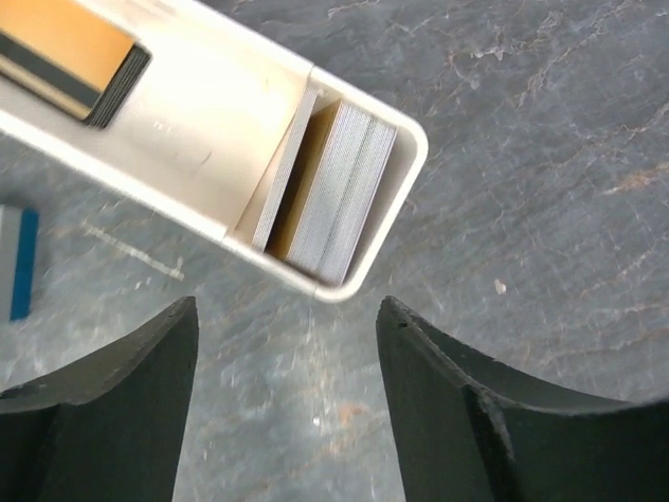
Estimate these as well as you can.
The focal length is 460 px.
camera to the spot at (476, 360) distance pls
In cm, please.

9.5 centimeters.

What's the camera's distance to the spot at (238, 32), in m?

0.216 meters.

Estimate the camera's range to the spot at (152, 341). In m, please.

0.099 meters.

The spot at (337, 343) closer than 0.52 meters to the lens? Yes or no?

Yes.

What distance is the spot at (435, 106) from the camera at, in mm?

296 millimeters.

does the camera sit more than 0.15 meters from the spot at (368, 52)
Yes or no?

Yes.

